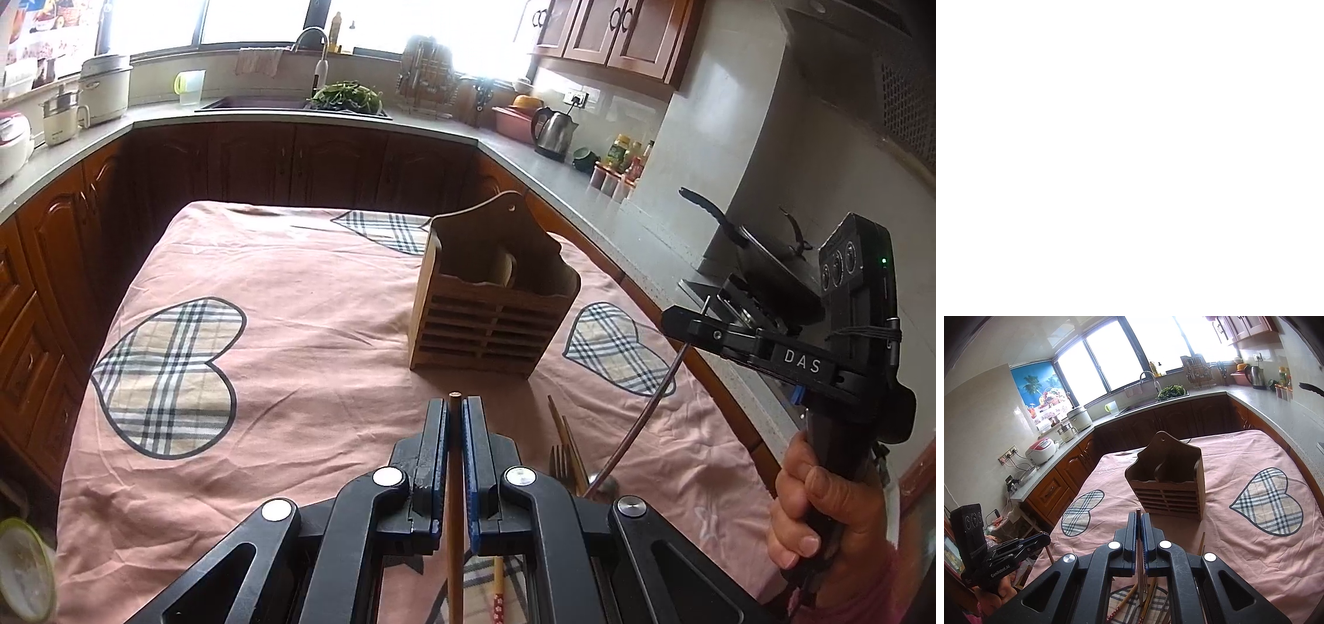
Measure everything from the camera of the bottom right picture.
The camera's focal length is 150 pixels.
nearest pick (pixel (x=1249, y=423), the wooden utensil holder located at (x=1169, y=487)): The wooden utensil holder located at (x=1169, y=487).
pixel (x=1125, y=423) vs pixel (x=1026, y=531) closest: Pixel (x=1026, y=531).
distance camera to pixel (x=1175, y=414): 122 cm.
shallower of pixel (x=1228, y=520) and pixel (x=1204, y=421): Pixel (x=1228, y=520).
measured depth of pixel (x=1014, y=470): 112 cm.
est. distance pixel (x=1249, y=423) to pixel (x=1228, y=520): 76 cm.
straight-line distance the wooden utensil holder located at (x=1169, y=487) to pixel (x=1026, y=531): 126 cm.
